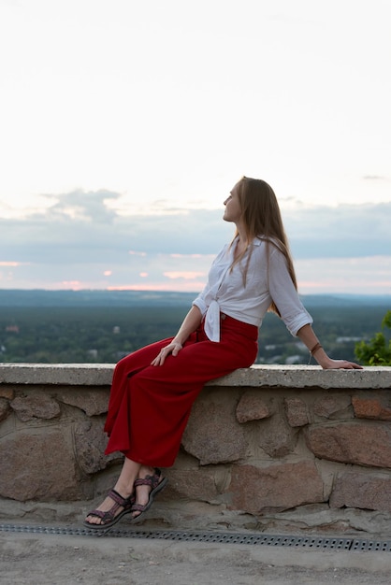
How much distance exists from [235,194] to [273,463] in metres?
1.26

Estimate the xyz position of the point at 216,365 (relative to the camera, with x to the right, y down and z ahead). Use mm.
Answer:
(94, 326, 3486)

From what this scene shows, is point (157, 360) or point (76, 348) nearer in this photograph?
point (157, 360)

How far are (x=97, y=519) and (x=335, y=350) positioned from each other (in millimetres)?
15140

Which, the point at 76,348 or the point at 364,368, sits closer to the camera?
the point at 364,368

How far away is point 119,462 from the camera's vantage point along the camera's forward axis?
3711 millimetres

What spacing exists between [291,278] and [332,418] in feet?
2.18

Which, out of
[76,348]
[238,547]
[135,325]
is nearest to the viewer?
[238,547]

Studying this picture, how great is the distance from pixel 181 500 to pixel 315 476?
2.06 feet

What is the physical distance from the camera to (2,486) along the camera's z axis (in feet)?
12.3

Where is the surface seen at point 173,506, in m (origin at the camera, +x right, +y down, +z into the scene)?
(-0.10, 1.00, 3.65)

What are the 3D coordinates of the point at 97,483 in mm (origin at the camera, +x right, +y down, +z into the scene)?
(-466, 912, 3742)

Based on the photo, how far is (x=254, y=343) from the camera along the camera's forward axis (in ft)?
12.0

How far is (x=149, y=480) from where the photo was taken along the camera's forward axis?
3.51 m

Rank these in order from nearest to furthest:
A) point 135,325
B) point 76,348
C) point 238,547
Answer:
1. point 238,547
2. point 76,348
3. point 135,325

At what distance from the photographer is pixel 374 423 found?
3.52 metres

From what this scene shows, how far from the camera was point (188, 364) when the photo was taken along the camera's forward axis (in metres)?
3.50

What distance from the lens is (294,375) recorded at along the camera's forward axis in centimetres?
348

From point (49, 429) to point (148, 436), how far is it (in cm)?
55

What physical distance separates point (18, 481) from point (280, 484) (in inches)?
49.1

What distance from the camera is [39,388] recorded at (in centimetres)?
373

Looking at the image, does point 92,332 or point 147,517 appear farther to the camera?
point 92,332

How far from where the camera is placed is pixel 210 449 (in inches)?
141
